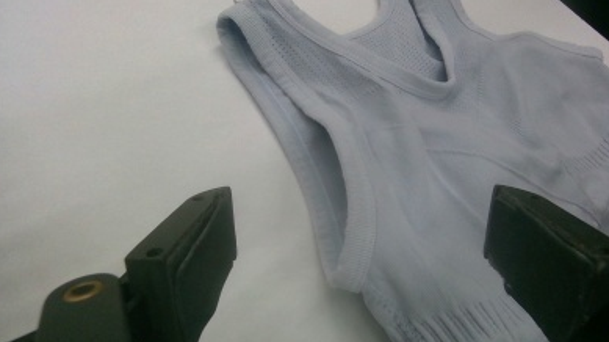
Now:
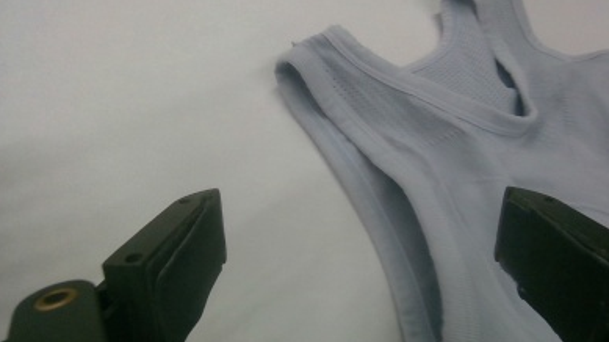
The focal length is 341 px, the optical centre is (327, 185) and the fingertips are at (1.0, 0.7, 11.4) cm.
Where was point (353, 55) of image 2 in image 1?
[290, 16]
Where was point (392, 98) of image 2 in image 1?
[324, 57]
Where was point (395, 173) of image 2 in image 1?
[324, 122]
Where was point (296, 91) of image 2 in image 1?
[236, 47]
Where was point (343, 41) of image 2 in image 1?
[281, 3]
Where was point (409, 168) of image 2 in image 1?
[336, 118]
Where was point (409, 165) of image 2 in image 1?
[336, 115]
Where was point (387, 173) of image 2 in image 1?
[317, 122]
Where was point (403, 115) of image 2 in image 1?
[333, 73]
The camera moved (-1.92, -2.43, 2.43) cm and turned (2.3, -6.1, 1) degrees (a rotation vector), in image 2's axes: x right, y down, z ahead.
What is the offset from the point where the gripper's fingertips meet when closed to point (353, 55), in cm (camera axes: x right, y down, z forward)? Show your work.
Same point in image 1: (290, 16)
Lens distortion: small
Corrected for the turn = (290, 16) rotated by (-2.3, 6.1, -1) degrees = (324, 34)
Disparity in x = 324 - 353 = -29 px
Pixels from centre = 324 - 327 = -3 px
Depth = (focal length * move right - pixels from centre * move ahead) / disparity = (341 * (-1.92) - (-3) * 2.43) / (-29) = (-654.72 - (-7.29)) / (-29) = -647.43 / (-29) = 22.3 cm
Right of the camera = (x - centre x) * depth / focal length = (353 - 327) * 22.3 / 341 = 1.7 cm
Down from the camera = (y - centre y) * depth / focal length = (55 - 185) * 22.3 / 341 = -8.5 cm
Offset = (right, down, depth) - fingertips = (1.7, -8.5, 22.3) - (1.0, 0.7, 11.4) = (0.7, -9.2, 10.9) cm
If I closed now, would that point be between the fingertips? no
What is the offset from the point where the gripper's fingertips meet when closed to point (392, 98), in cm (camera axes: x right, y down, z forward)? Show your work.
Same point in image 1: (324, 57)
Lens distortion: small
Corrected for the turn = (324, 57) rotated by (-2.3, 6.1, -1) degrees = (358, 72)
Disparity in x = 358 - 392 = -34 px
Pixels from centre = 358 - 327 = 31 px
Depth = (focal length * move right - pixels from centre * move ahead) / disparity = (341 * (-1.92) - 31 * 2.43) / (-34) = (-654.72 - 75.33) / (-34) = -730.05 / (-34) = 21.5 cm
Right of the camera = (x - centre x) * depth / focal length = (392 - 327) * 21.5 / 341 = 4.1 cm
Down from the camera = (y - centre y) * depth / focal length = (98 - 185) * 21.5 / 341 = -5.5 cm
Offset = (right, down, depth) - fingertips = (4.1, -5.5, 21.5) - (1.0, 0.7, 11.4) = (3.1, -6.2, 10.1) cm
If I closed now, would that point be between the fingertips? no
